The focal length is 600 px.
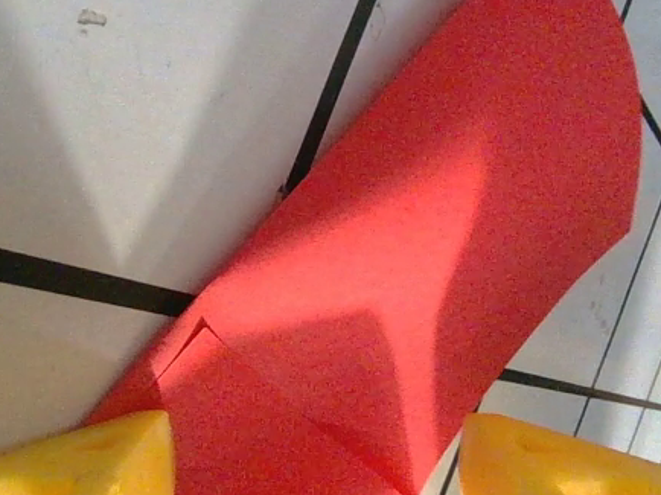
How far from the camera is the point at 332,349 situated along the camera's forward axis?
0.11m

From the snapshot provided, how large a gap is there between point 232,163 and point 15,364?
0.04 meters

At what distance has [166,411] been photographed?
3.60 inches

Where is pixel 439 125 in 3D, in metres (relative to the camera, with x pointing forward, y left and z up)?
(0.113, -0.020, 0.023)

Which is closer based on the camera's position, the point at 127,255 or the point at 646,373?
the point at 127,255

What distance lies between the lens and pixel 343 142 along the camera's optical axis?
0.10 m

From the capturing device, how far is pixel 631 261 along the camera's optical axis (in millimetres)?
244

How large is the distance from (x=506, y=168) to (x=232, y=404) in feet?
0.24

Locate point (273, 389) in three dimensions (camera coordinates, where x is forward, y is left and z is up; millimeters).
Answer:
(107, 10, -25)

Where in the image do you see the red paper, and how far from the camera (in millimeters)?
(430,247), 120 millimeters

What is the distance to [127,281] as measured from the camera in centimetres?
8.3

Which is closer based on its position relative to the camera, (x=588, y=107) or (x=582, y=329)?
(x=588, y=107)

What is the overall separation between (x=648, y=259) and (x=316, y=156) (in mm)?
210

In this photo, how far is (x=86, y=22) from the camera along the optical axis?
69 mm

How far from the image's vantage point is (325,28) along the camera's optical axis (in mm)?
96

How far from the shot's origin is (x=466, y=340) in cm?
13.8

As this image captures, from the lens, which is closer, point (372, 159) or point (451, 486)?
point (372, 159)

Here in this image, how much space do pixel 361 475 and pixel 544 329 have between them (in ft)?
0.32
